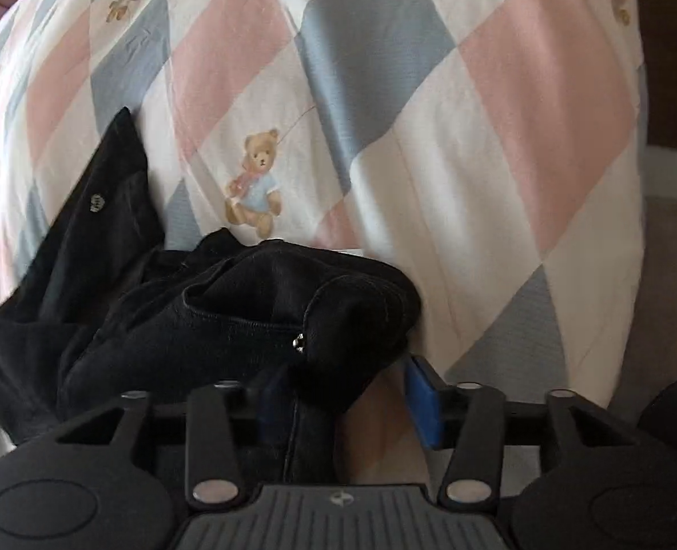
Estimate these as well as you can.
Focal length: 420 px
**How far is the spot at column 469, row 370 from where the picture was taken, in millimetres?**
about 190 millimetres

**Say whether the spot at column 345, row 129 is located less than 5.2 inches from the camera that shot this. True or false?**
false

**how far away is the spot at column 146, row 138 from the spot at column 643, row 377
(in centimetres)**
about 75.6 centimetres

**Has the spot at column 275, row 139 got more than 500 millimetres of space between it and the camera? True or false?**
false

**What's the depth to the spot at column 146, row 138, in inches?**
about 12.4 inches

